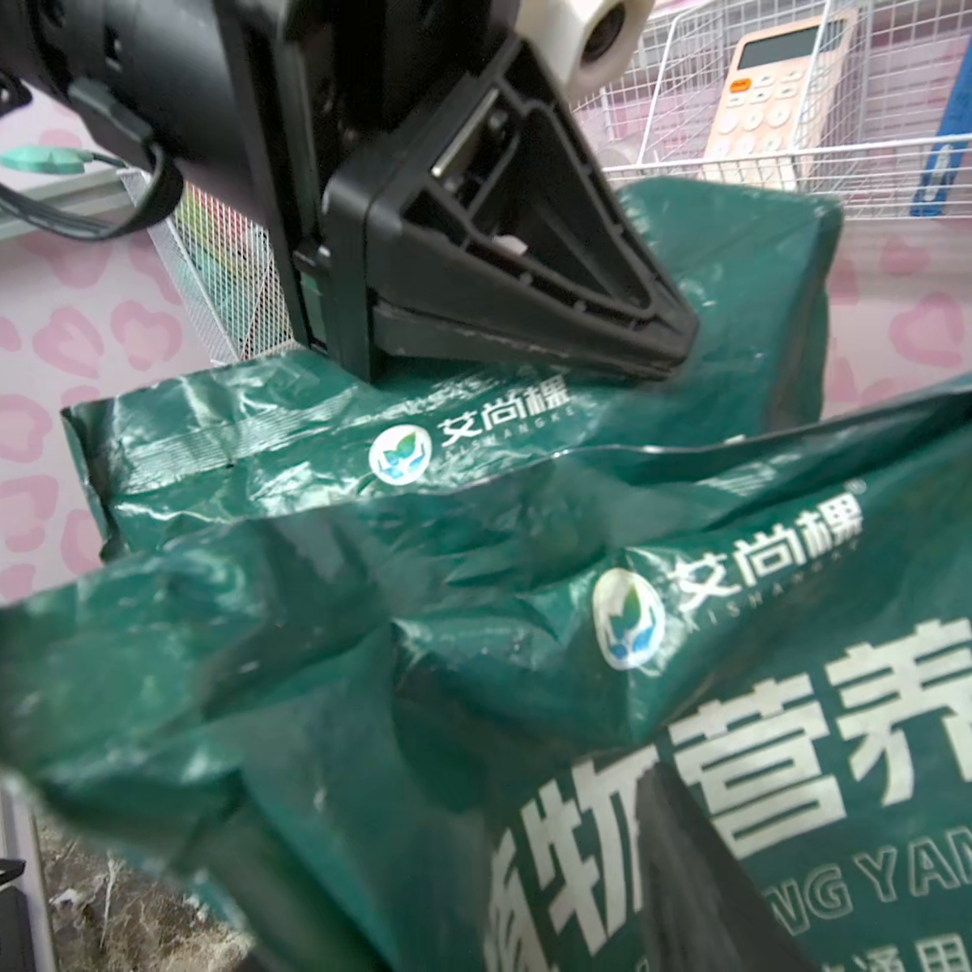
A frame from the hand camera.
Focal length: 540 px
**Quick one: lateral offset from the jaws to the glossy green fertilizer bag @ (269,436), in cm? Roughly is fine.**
Estimate: 7 cm to the left.

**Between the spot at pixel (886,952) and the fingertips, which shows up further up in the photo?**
In the photo, the fingertips appear further up.

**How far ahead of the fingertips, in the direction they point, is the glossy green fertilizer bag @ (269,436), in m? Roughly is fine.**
Around 0.07 m to go.

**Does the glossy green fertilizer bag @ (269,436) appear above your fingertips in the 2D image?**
Yes.

